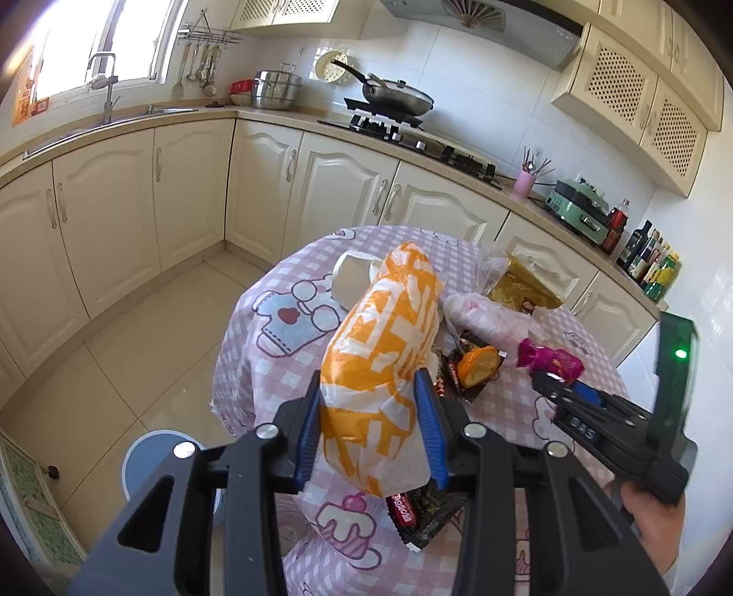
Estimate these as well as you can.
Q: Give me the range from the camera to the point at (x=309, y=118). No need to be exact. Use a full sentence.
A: From the viewpoint of this photo, the point at (x=309, y=118) is 1044 millimeters away.
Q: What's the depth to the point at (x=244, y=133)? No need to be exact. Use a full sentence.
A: Relative to the camera, the point at (x=244, y=133) sits at a depth of 1012 millimeters.
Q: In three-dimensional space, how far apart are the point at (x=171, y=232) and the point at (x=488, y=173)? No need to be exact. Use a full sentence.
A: In the real scene, the point at (x=171, y=232) and the point at (x=488, y=173) are separated by 1406 millimeters, point to point.
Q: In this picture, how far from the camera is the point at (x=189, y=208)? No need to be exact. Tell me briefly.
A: The point at (x=189, y=208) sits 1041 millimeters from the camera.
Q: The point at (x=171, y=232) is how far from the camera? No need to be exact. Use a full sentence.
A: Seen from the camera, the point at (x=171, y=232) lies at a depth of 1005 millimeters.
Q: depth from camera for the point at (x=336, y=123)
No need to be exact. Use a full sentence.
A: Relative to the camera, the point at (x=336, y=123) sits at a depth of 1073 millimeters.
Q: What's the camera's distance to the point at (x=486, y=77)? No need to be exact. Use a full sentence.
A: From the viewpoint of this photo, the point at (x=486, y=77) is 969 millimeters away.
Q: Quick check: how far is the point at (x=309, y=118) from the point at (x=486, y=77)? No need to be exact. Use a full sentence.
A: Going straight from the point at (x=309, y=118) to the point at (x=486, y=77) covers 907 millimeters.
